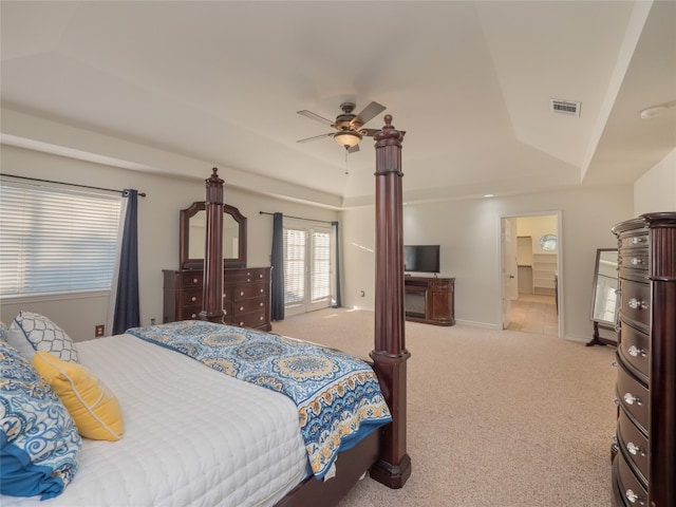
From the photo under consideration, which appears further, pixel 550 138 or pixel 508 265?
pixel 508 265

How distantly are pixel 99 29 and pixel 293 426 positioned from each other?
2913 mm

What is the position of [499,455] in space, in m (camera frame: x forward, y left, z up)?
(2.08, -1.05, -1.32)

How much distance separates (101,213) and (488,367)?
4977mm

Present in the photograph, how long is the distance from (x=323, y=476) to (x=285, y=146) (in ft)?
14.1

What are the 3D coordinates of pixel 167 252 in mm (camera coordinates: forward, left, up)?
(4500, 2411, 7)

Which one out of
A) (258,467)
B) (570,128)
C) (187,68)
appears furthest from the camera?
(570,128)

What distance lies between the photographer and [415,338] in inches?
192

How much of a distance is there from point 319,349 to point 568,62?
256 centimetres

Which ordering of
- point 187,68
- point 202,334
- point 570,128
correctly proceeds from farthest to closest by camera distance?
point 570,128
point 187,68
point 202,334

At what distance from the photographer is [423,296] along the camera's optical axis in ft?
19.6

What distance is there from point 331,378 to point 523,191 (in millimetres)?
4857

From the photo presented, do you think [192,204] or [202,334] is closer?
[202,334]

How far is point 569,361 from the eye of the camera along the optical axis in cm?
380

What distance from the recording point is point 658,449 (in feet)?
3.71

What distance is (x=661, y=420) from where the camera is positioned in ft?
3.66

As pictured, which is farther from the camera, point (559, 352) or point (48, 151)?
point (559, 352)

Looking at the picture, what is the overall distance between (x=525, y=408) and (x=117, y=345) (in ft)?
10.4

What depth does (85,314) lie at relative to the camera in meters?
3.79

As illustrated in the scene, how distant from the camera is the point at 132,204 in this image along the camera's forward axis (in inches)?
158

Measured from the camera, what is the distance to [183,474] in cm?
97

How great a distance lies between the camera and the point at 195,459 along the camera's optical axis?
1012 millimetres

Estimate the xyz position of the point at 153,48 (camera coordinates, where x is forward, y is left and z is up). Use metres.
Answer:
(2.45, 1.42, 1.58)
